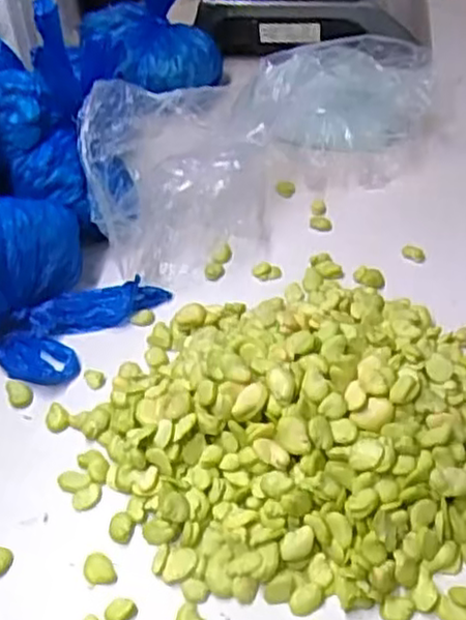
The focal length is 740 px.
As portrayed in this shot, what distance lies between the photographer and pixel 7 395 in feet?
2.143

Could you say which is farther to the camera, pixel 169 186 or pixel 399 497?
pixel 169 186

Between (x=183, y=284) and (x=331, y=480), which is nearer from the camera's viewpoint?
(x=331, y=480)

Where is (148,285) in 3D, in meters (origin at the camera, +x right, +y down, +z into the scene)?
(-0.081, -0.023, 0.731)

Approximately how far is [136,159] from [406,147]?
0.352 meters

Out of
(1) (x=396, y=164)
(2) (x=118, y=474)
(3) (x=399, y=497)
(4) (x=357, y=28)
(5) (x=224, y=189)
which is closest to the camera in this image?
(3) (x=399, y=497)

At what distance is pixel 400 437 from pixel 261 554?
13.3 cm

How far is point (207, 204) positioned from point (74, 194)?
5.62 inches

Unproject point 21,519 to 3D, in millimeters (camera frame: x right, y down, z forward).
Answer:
(-161, 160, 571)

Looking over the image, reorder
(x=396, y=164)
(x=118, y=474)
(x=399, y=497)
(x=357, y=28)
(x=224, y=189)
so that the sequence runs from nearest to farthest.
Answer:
1. (x=399, y=497)
2. (x=118, y=474)
3. (x=224, y=189)
4. (x=396, y=164)
5. (x=357, y=28)

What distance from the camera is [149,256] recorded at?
2.456ft

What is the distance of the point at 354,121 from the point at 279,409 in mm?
444

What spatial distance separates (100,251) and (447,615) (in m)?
0.484

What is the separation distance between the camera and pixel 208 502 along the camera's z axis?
1.824ft

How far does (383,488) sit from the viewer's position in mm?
526

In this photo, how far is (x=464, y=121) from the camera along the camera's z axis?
931mm

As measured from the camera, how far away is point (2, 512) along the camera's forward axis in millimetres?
576

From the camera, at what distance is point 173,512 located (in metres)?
0.537

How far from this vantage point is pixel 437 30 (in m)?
1.103

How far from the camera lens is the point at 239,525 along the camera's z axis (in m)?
0.534

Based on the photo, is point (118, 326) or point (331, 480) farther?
point (118, 326)

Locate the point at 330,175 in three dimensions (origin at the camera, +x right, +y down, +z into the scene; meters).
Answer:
(0.116, -0.157, 0.871)

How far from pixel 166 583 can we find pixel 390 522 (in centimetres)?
16.5
